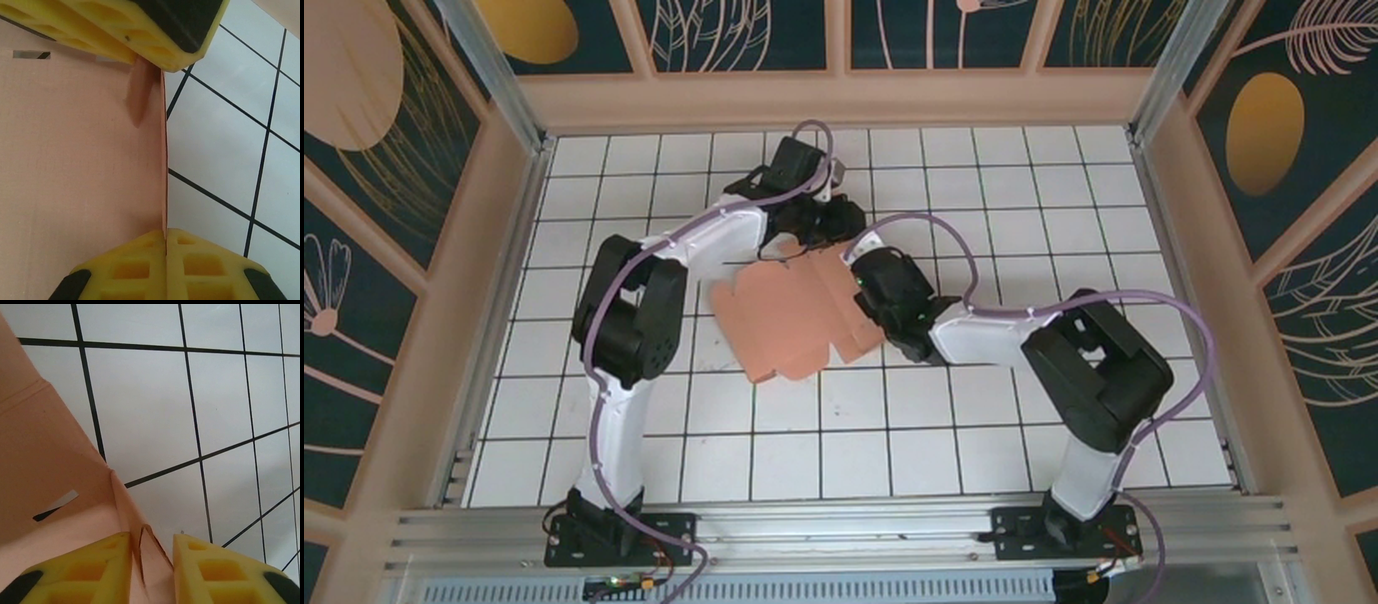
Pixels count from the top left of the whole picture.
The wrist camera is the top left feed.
> Guess how far point 209,85 is from the lens. Answer in inches. Round it. Use a full sentence.
From the look of it, point 209,85 is 9 in from the camera.
> What is the true 3D distance from the thin card wall near 163,156 to point 238,156 (inches)? Round it. Reply in plain English.
Straight-line distance, the thin card wall near 163,156 to point 238,156: 4 in.
> Estimate the distance from the camera to the thin card wall near 163,156. Answer in inches. Round it. Use a full sentence.
The range from the camera to the thin card wall near 163,156 is 6 in.
